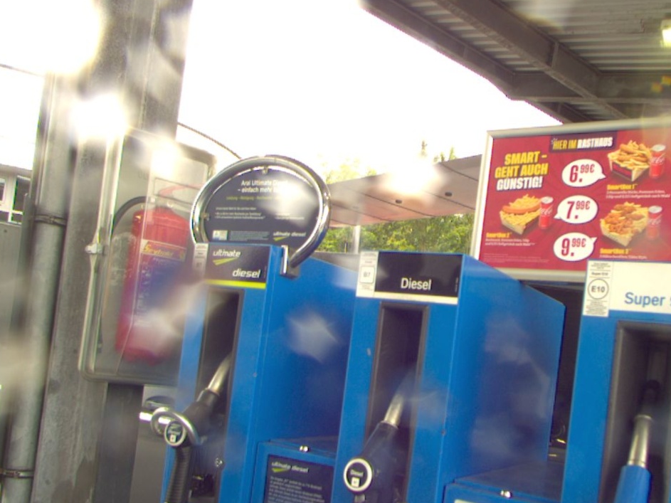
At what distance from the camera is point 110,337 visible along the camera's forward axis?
186 centimetres

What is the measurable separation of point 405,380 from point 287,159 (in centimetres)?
66

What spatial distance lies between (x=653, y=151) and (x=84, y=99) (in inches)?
62.2

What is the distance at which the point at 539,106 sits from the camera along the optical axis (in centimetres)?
147

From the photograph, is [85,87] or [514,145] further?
[85,87]

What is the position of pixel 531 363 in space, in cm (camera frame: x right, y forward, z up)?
(40, 140, -22)

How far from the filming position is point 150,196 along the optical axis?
6.43 ft

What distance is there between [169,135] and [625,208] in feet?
4.16

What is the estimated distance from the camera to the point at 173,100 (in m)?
2.04

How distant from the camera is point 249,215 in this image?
138 cm

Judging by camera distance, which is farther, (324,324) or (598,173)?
(324,324)

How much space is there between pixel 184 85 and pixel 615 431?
1.63 metres

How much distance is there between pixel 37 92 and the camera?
7.24 ft

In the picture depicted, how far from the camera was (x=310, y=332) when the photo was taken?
1396mm

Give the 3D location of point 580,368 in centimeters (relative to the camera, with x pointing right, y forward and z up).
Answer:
(57, 159, -26)

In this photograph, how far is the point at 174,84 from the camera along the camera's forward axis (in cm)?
203

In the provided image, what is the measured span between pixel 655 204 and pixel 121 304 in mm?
1330

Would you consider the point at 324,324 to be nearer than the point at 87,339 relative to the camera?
Yes

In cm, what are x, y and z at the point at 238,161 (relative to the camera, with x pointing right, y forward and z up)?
(-18, 136, 16)

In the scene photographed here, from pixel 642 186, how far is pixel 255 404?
204 cm

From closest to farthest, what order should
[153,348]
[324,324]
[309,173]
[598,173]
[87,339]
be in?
[598,173]
[309,173]
[324,324]
[153,348]
[87,339]

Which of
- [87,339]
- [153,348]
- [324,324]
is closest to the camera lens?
[324,324]

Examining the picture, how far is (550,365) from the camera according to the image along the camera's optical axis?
1.56m
